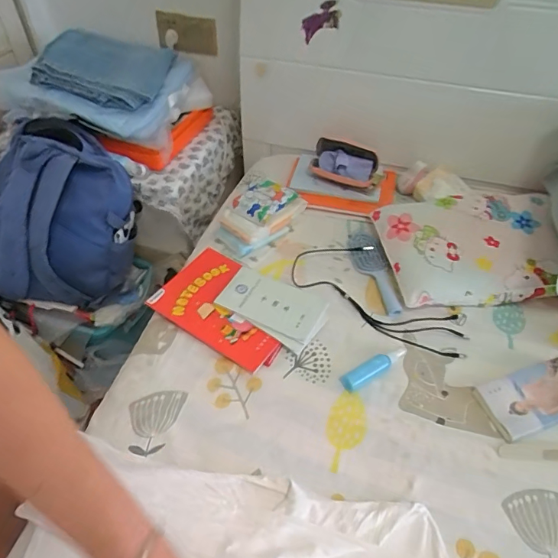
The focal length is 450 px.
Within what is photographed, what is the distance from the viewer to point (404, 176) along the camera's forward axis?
1.118 m

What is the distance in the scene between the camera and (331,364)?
789mm

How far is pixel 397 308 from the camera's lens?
86.3 cm

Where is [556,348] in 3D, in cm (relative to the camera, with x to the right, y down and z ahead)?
(49.6, 12.4, 81.0)

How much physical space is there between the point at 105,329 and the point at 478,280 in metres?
0.848

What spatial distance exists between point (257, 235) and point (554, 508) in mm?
669

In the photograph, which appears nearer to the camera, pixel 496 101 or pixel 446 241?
pixel 446 241

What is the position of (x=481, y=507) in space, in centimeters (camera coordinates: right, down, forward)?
(28.4, 32.1, 63.5)

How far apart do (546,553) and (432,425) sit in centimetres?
20.9

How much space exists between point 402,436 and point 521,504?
18.1 cm

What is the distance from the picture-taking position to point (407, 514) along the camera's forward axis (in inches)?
24.13

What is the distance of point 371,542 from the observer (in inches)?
23.24

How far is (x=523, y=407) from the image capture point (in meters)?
0.729

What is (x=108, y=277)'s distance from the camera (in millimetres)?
1042

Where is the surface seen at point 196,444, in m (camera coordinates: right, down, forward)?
(-0.126, 0.252, 0.689)

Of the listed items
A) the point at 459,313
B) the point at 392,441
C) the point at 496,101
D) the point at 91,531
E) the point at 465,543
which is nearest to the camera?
the point at 91,531

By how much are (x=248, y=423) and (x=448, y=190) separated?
69.7 cm

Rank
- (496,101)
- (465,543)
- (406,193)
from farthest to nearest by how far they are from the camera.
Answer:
(406,193) → (496,101) → (465,543)

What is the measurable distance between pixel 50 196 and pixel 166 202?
0.808 ft

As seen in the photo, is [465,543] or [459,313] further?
[459,313]

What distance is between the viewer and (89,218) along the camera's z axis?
3.323 feet

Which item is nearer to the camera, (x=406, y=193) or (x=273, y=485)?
(x=273, y=485)

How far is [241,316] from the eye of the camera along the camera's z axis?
82.8 centimetres
